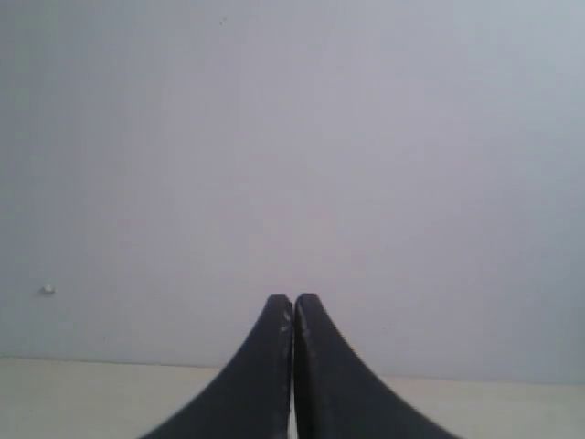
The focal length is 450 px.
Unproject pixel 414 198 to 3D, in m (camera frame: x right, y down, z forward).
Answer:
(0.172, -0.004, 0.629)

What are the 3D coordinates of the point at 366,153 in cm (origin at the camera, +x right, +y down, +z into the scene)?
(10.4, -6.7, 61.9)

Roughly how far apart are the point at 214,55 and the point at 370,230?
1.062 ft

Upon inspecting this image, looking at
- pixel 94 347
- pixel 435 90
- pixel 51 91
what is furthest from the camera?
pixel 94 347

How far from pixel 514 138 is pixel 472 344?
306 millimetres

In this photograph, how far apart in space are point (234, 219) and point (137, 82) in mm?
234

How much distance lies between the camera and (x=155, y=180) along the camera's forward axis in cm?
66.3

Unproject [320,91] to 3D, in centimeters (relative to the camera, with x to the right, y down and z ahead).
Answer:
(3.9, -14.8, 60.4)

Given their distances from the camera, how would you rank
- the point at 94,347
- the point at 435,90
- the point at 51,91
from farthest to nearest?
the point at 94,347, the point at 51,91, the point at 435,90

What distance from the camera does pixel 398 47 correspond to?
581mm

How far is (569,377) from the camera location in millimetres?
674

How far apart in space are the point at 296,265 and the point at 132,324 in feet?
0.943

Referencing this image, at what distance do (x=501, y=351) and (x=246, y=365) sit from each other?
0.699 m

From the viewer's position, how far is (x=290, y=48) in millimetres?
594

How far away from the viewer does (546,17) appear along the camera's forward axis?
1.817 ft

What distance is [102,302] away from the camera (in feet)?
2.377

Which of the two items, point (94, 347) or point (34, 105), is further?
point (94, 347)

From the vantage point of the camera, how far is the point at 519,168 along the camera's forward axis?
604 millimetres

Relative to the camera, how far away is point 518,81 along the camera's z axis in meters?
0.576

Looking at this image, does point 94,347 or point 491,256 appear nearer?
point 491,256

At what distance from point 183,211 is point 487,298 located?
46.1 centimetres

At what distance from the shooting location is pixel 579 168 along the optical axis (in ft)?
1.955

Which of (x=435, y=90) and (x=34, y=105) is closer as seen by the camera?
(x=435, y=90)
